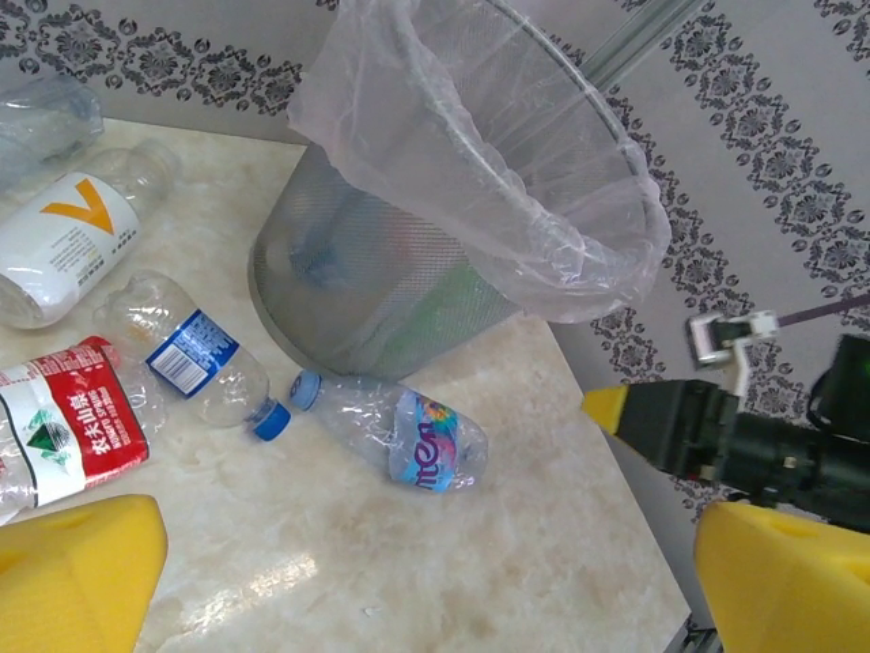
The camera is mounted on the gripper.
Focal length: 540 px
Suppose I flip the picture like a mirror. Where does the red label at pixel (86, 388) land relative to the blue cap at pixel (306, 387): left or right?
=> right
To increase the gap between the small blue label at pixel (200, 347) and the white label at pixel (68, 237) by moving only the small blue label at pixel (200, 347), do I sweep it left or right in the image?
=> right
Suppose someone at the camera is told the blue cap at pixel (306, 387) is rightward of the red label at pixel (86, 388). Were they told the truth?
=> yes
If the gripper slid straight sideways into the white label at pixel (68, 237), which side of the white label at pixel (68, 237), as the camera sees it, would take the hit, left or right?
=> right
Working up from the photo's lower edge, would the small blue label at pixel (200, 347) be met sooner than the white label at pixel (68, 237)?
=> yes
